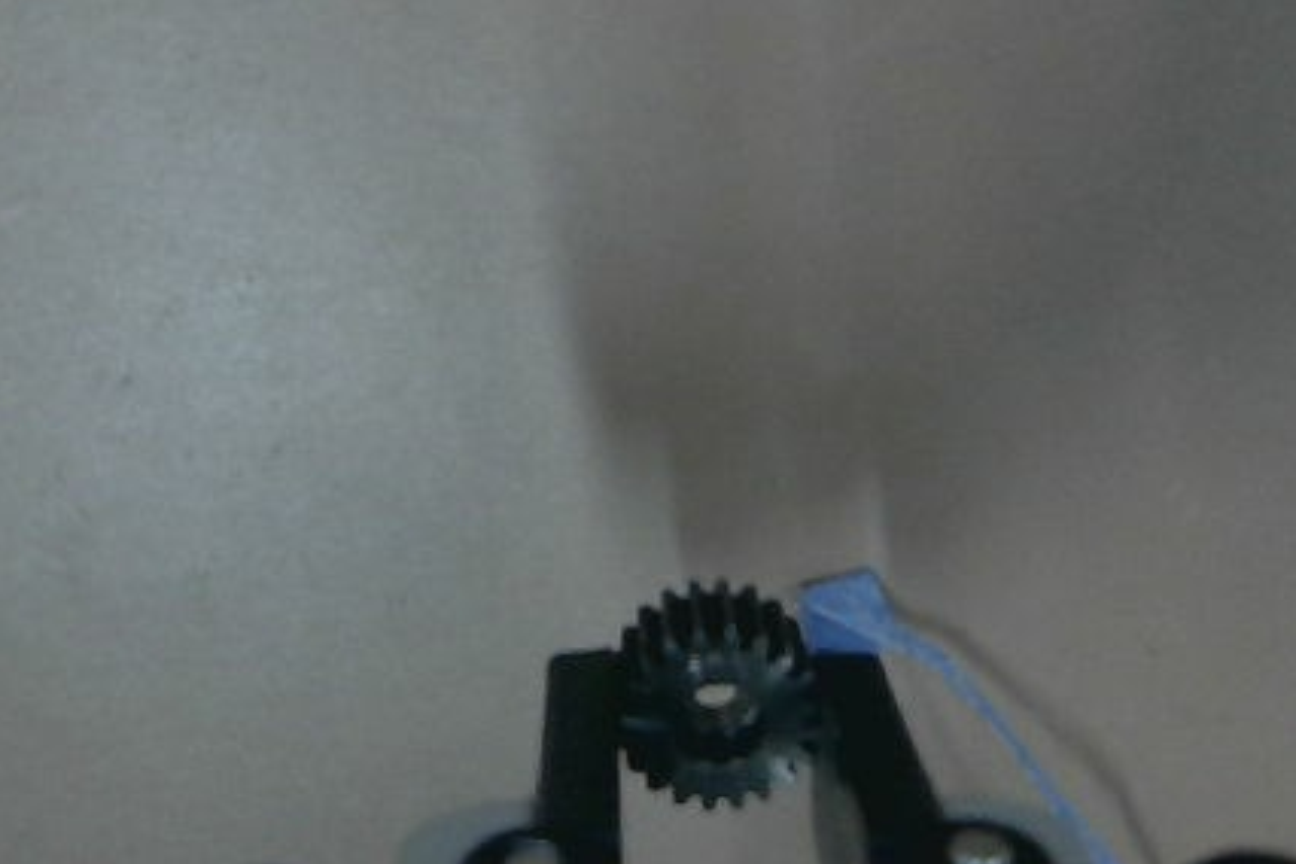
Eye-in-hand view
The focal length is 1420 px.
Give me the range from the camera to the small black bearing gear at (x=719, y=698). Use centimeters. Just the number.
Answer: 15.4
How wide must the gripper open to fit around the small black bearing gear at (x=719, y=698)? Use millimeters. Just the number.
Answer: 20
